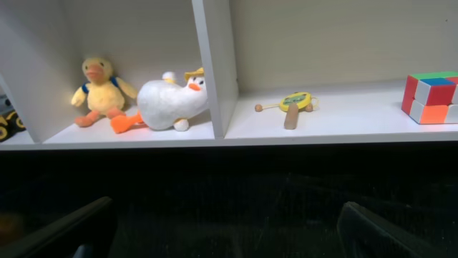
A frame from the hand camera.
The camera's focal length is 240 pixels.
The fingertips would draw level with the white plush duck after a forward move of 9.5 inches.
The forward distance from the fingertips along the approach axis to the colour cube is 7.4 inches.
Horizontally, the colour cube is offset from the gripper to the right.
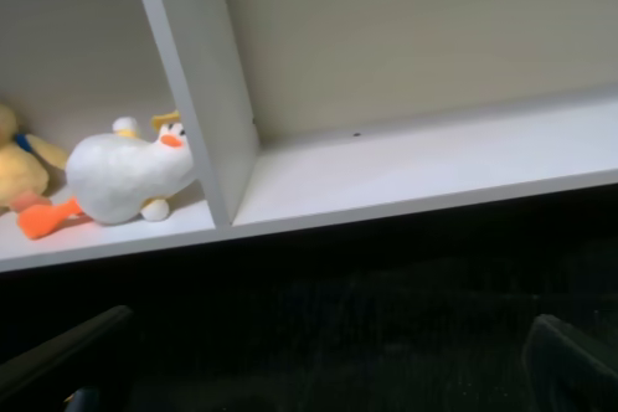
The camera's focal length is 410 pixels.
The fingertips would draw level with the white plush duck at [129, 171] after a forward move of 8.6 inches.
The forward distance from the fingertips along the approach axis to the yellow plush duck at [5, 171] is 10.7 inches.
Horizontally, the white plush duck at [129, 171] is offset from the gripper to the left.
